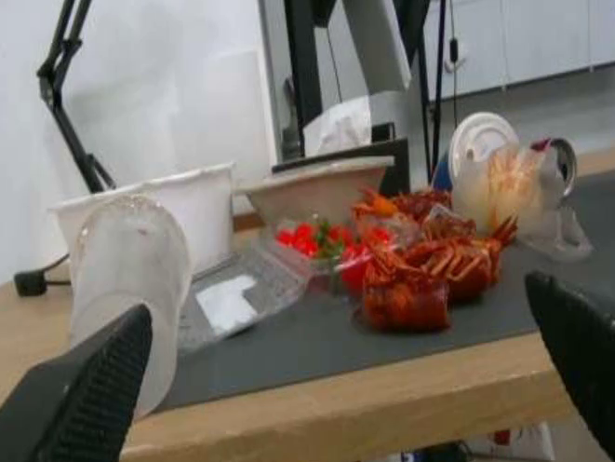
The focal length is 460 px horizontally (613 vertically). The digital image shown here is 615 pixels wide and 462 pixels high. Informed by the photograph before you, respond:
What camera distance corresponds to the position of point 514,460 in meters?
1.397

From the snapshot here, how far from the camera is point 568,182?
54.2 centimetres

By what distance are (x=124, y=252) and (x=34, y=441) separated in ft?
0.700

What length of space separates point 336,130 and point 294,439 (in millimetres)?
619

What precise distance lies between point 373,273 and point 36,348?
1.051ft

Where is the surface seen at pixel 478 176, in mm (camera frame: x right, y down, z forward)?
(158, -36, 422)

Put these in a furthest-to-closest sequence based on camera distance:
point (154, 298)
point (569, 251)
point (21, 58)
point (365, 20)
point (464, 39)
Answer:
point (464, 39)
point (365, 20)
point (21, 58)
point (569, 251)
point (154, 298)

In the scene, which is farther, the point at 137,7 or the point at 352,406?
the point at 137,7

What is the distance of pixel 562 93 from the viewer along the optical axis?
2966 millimetres

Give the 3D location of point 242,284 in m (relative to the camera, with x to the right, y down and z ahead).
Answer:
(-0.060, 0.039, 0.425)

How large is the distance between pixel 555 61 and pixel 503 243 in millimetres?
2694

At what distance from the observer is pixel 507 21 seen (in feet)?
8.464

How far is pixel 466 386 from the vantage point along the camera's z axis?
0.707ft

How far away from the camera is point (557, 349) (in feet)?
0.350

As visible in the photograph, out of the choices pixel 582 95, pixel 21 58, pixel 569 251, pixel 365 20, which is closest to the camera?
pixel 569 251

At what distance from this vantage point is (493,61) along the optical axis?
8.542 feet

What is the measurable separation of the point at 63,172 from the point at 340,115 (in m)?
0.516

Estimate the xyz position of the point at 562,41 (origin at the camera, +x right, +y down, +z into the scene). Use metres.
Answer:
(1.433, -0.793, 2.601)

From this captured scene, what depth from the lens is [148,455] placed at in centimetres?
21.5

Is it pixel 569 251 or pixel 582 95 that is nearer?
pixel 569 251

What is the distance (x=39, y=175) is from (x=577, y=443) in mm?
1588

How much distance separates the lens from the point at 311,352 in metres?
0.278

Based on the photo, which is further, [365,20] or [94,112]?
[365,20]
